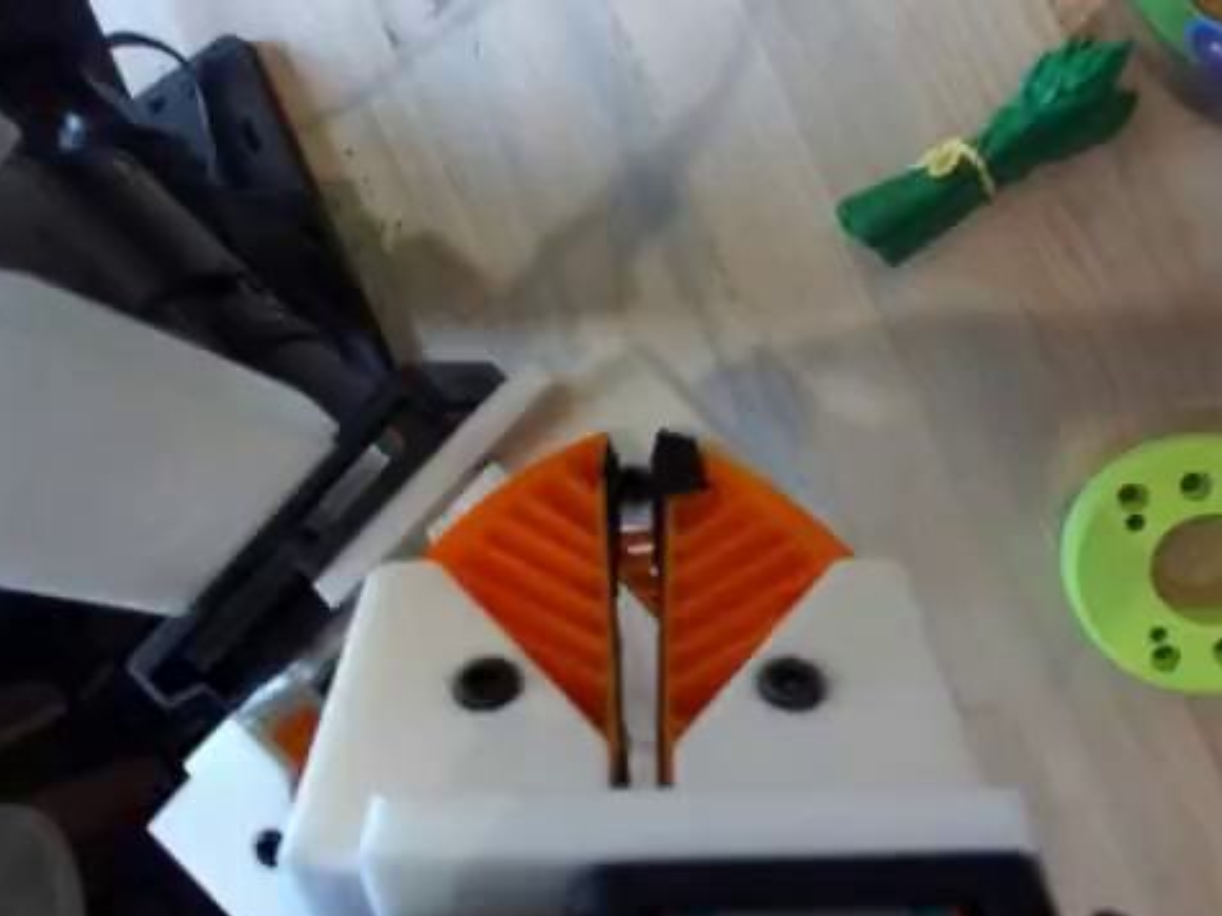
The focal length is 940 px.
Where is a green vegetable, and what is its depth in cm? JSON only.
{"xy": [994, 142], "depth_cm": 32.7}
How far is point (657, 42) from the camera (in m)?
0.380
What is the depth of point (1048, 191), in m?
0.347
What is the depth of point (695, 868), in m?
0.098
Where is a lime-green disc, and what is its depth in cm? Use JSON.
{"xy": [1212, 559], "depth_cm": 33.9}
